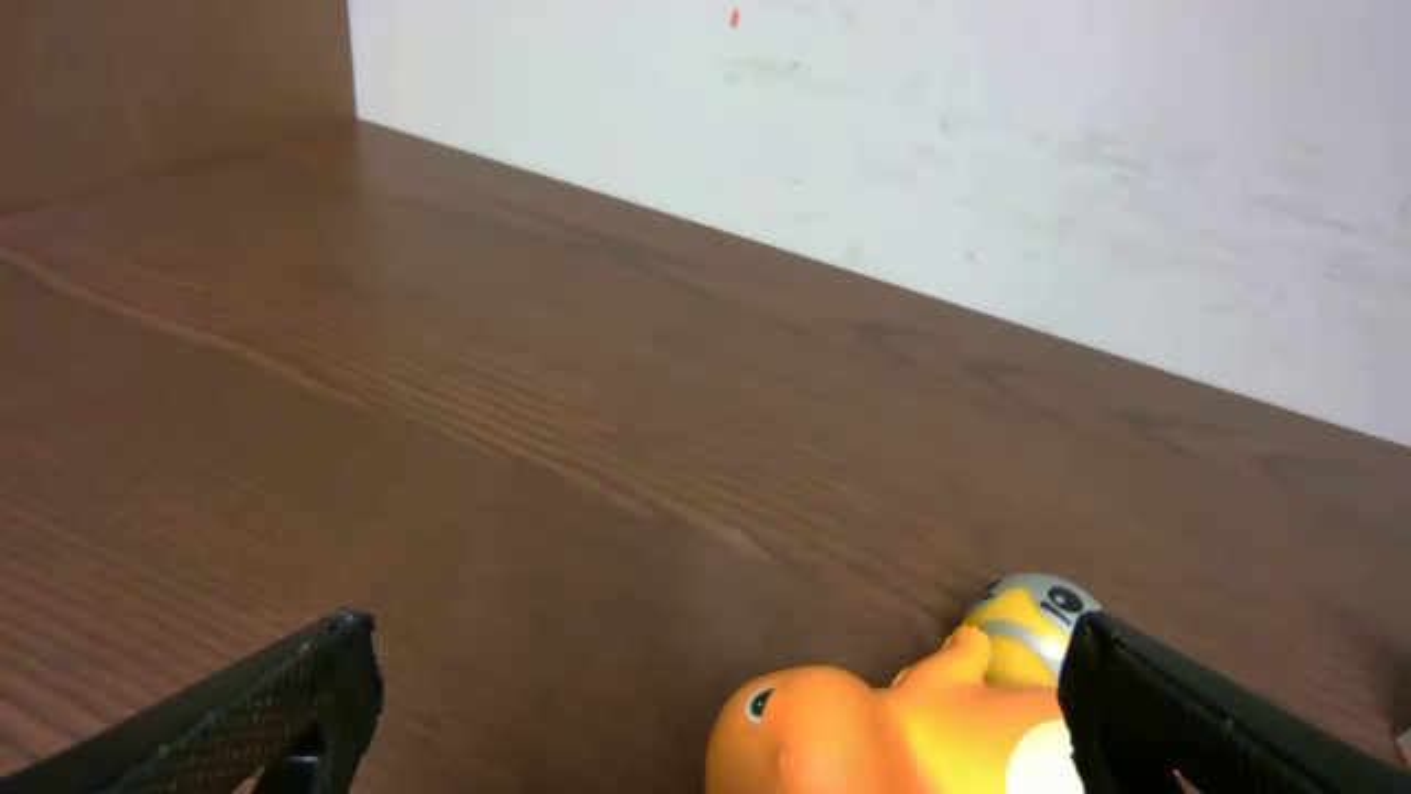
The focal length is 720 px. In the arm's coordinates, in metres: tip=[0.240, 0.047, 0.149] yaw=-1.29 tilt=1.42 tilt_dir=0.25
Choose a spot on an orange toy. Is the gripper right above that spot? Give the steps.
Orange toy: at (821, 735)
Going straight down, the gripper lands: below the image
Gap right in the image ≈ 0.052 m
Gap up in the image ≈ 0.050 m
Image right, in the arm's axes = (cos(yaw), sin(yaw)) = (cos(-1.29), sin(-1.29)) = (0.277, -0.961)
Image up, in the arm's axes = (-sin(yaw), cos(yaw)) = (0.961, 0.277)
Move = gap right · image right + gap up · image up = 0.052 · (0.277, -0.961) + 0.050 · (0.961, 0.277) = (0.062, -0.036) m
Goal = tip + move = (0.240, 0.047) + (0.062, -0.036) = (0.302, 0.011) m
Distance to move = √(0.062² + (-0.036)²) = 0.072 m
Lined up (within 0.02 m)? 0.072 ≥ 0.02, so no
